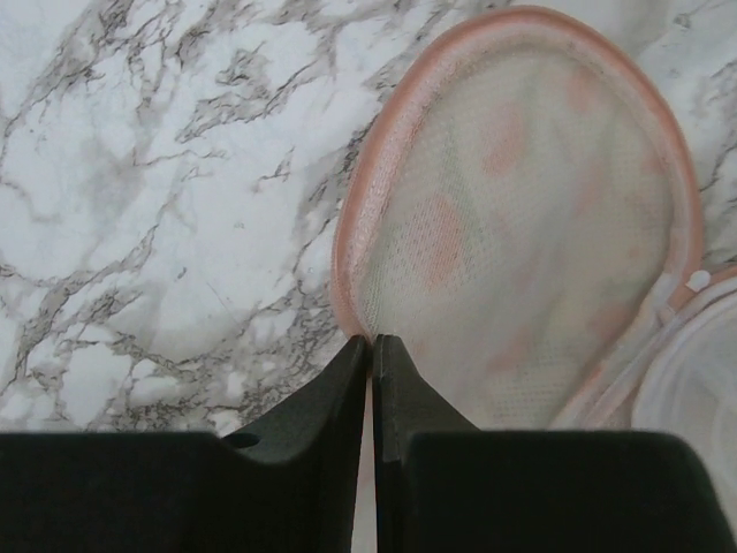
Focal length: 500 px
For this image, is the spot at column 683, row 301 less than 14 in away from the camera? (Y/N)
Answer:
Y.
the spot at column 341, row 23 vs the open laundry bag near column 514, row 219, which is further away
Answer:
spot at column 341, row 23
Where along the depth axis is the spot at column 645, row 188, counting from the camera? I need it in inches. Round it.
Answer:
9
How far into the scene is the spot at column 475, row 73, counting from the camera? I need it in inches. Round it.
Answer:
7
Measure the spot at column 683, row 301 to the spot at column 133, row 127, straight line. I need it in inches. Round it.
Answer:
12
